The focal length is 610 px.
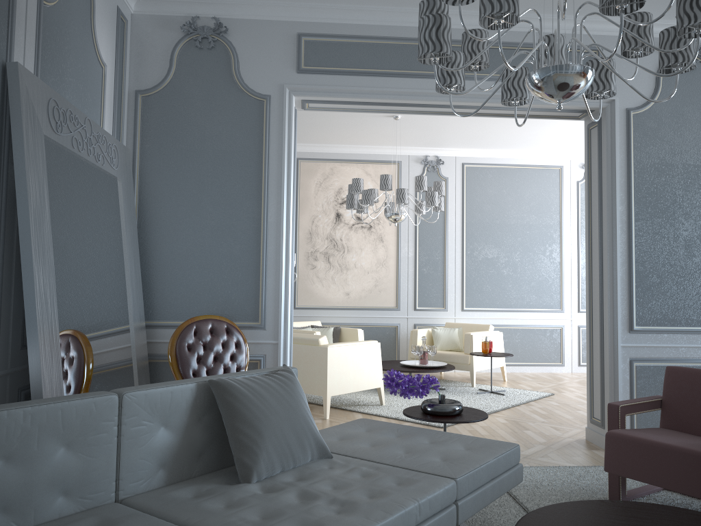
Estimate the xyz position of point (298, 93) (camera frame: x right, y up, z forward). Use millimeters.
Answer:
(-327, 992, 3791)

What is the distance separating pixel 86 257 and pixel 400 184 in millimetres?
5156

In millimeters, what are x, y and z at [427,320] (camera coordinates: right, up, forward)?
(941, -836, 7417)

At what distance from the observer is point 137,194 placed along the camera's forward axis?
12.0 ft

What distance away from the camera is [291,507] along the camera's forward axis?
1.71 meters

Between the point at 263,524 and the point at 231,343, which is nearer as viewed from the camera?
the point at 263,524

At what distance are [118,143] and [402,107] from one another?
1.78 meters

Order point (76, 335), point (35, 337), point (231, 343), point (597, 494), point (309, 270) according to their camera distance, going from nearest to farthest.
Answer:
point (35, 337), point (76, 335), point (597, 494), point (231, 343), point (309, 270)

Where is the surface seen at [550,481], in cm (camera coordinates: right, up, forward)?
(104, -119, 315)

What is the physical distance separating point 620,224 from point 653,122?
0.70m

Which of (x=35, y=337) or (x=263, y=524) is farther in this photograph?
(x=35, y=337)

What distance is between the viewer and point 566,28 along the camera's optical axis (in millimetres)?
3921

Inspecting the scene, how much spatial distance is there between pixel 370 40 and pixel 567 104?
1336 millimetres

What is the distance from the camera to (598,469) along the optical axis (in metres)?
3.37

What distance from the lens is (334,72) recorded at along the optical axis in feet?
12.5

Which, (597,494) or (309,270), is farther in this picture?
(309,270)

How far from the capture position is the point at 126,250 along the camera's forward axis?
3346mm

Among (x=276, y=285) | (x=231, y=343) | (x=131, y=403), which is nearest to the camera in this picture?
(x=131, y=403)

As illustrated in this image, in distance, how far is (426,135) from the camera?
22.6ft

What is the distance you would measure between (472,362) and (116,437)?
491cm

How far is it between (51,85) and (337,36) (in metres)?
1.82

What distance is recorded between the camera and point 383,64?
3830mm

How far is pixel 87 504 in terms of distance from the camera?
1693 mm
